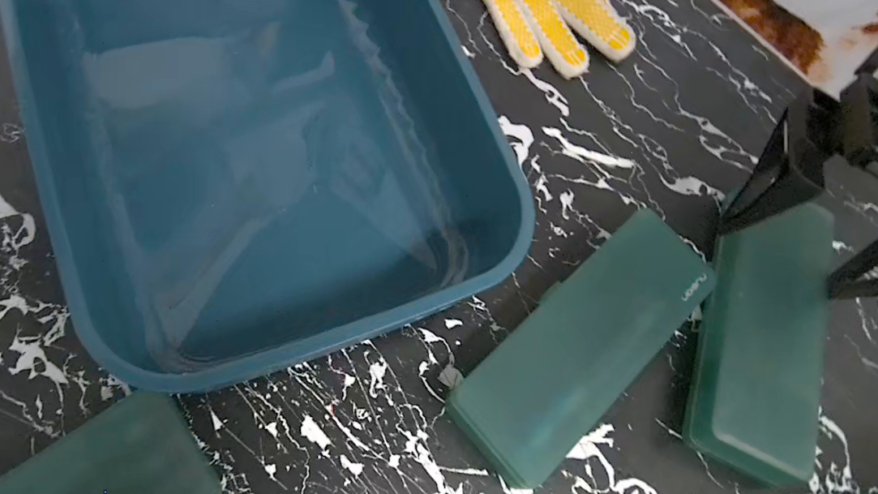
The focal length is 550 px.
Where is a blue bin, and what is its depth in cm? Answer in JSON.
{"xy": [282, 186], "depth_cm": 36.9}
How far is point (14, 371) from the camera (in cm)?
31.0
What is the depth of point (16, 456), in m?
0.297
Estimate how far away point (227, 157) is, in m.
0.369
